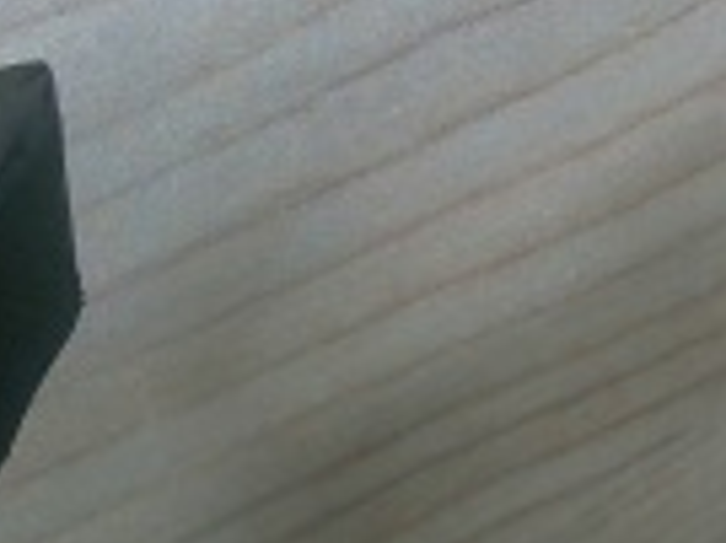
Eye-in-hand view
| the spot at (475,104) vs the spot at (56,228) farther | spot at (475,104) |
| the spot at (29,147) depth (from camera) (cm) | 9.3 |
| the spot at (45,325) z-depth (cm) | 9.7 |
| the spot at (325,255) distance from lens (cm) | 12.0 |
| the spot at (621,94) depth (cm) | 12.0 |
| the spot at (8,379) z distance from camera (cm) | 9.0 |
